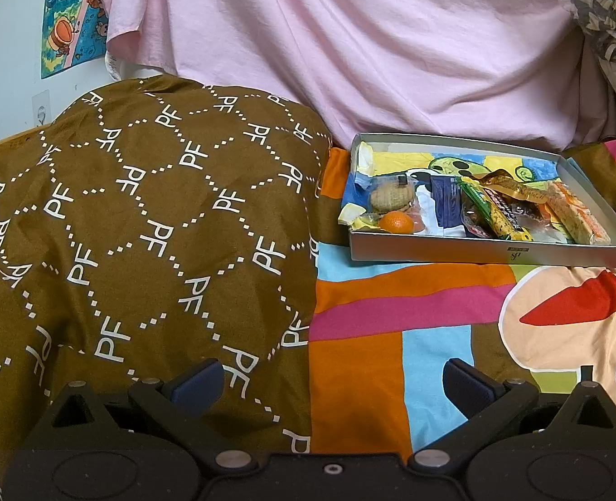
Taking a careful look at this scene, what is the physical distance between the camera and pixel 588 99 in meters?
0.45

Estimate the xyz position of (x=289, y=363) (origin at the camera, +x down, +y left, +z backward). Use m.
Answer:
(0.085, 0.014, -0.247)

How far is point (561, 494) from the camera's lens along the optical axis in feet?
0.11

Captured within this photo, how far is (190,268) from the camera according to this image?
0.866 feet

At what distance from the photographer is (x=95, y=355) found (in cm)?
20.1

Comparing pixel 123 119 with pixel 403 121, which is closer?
pixel 123 119

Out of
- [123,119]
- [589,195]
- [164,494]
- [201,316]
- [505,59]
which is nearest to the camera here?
[164,494]

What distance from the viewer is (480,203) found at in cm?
32.3

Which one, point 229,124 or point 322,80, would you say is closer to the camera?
point 229,124

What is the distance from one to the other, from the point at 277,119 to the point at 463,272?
0.894 ft

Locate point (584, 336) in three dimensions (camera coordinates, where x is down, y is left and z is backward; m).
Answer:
(0.078, -0.268, -0.241)

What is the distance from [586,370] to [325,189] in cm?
35.6

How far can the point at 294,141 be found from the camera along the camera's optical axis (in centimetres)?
37.9

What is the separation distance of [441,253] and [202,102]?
12.94 inches

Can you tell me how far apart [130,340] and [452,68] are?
22.16 inches

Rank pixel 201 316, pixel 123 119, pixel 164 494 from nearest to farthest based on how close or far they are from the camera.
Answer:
pixel 164 494 < pixel 201 316 < pixel 123 119

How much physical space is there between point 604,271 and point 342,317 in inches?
11.83

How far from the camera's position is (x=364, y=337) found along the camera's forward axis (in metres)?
0.26

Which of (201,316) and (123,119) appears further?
(123,119)

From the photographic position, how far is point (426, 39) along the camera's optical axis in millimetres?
448

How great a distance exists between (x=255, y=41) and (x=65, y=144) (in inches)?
12.36

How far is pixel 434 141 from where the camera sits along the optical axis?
0.48 meters

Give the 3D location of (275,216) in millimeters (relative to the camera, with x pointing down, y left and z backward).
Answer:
(-31, 29, -302)
